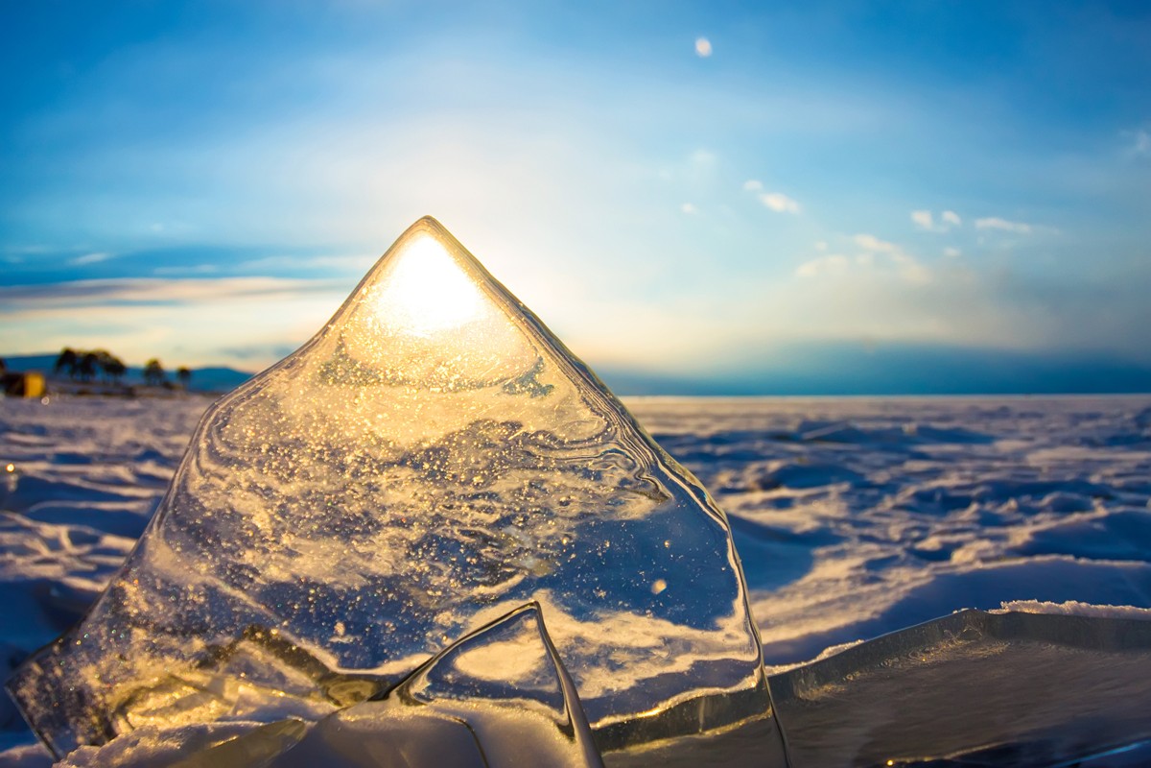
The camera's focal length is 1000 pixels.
Taking depth into account, what's the distance between the triangular ice shard near (412, 530) and the spot at (625, 503)? I need it in centimetres. Answer in JSON.
Answer:
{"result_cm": 12.6}
Taking depth into account, what's the distance between the spot at (206, 538) and the spot at (538, 494)? I need it in centimetres. Answer in JSON.
Answer:
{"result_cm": 21.0}
Could you estimate how far the spot at (198, 503) is from the camera? I need it in centimetres. Answer in JSON.
Answer:
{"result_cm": 63.0}
Is the triangular ice shard near (412, 530) in excess of 40 cm from the lens? Answer in JSON.
Answer:
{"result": true}
Estimate depth: the spot at (538, 494). I need it in centimetres. Answer in JSON.
Answer:
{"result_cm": 58.9}
